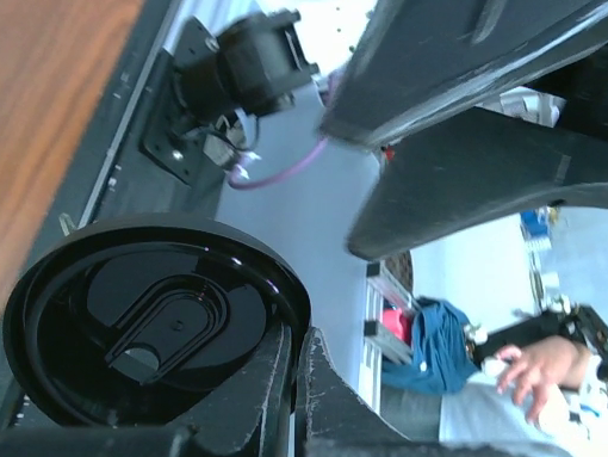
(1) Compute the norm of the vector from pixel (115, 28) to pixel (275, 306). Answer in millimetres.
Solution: 415 mm
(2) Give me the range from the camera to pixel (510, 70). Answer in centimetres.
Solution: Looks like 10.0 cm.
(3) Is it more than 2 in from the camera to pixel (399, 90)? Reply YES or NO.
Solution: YES.
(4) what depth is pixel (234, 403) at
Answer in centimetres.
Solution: Depth: 7.8 cm.
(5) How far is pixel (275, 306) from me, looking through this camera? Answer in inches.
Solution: I'd say 5.4 in.
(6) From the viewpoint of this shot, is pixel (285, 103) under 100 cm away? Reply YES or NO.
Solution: YES.
